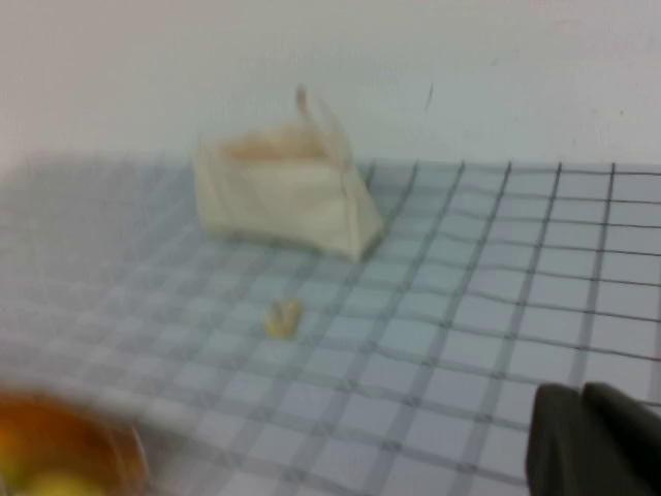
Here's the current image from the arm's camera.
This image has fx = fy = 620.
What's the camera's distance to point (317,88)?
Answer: 0.685 m.
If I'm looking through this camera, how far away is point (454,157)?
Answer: 0.677 m.
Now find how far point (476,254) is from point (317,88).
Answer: 0.268 m.
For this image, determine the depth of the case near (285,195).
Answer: 0.550 m.
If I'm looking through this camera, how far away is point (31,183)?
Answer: 0.842 m.
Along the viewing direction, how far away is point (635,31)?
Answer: 0.540 m.
